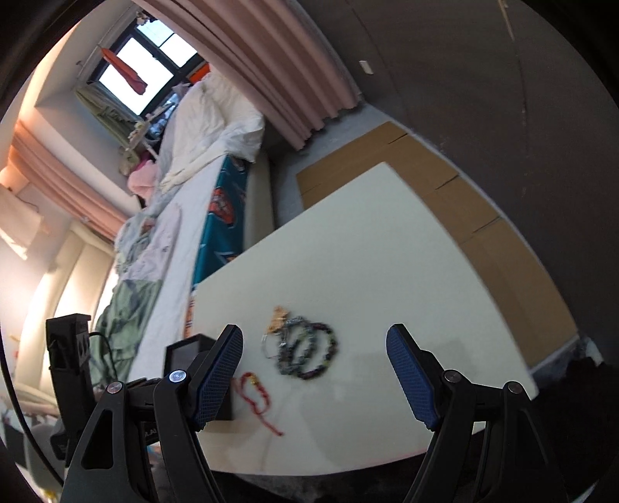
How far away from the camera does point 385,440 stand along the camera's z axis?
6.44 inches

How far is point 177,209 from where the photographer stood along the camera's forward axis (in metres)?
0.886

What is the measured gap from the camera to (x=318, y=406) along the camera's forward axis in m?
0.218

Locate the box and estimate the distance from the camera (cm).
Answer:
[182,354], 33.4 cm

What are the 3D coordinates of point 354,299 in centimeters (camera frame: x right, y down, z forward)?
(4.6, 3.7, 26.1)

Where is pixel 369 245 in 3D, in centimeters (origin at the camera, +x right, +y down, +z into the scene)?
(6.9, -2.5, 28.5)

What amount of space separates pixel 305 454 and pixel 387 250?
9.64 inches

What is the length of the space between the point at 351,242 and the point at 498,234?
609 mm

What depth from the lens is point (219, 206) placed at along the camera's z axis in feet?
2.431

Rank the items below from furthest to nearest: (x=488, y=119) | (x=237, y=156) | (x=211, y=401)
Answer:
(x=237, y=156)
(x=488, y=119)
(x=211, y=401)

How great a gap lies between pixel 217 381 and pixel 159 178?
191.6 cm

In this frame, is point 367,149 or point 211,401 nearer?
point 211,401

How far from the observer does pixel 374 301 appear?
0.246 meters

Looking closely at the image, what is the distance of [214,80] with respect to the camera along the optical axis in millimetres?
1264

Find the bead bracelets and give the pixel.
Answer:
[312, 354]

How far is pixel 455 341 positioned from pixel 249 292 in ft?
0.983

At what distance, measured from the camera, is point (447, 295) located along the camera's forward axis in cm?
20.1

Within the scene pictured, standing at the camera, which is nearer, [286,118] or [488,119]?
[488,119]

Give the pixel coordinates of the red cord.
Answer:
[257,397]

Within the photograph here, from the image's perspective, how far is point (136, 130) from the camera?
137.7 cm
